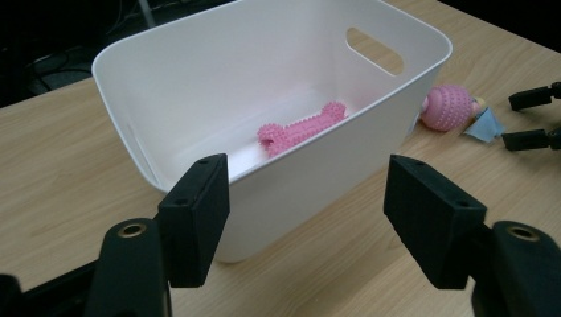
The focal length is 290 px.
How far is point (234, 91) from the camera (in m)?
0.350
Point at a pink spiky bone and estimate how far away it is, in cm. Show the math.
Position in the image: (279, 138)
Opposite edges: (260, 144), (342, 104)
Size in the image = sqrt((342 - 260)^2 + (144 - 104)^2) = 91 px
Real size: about 11.2 cm
Depth = focal length * real size / size in the image = 290 * 11.2 / 91 = 35.7 cm
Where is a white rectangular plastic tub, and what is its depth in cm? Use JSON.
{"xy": [240, 68], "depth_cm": 33.3}
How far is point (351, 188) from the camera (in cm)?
31.8
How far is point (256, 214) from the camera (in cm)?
20.8
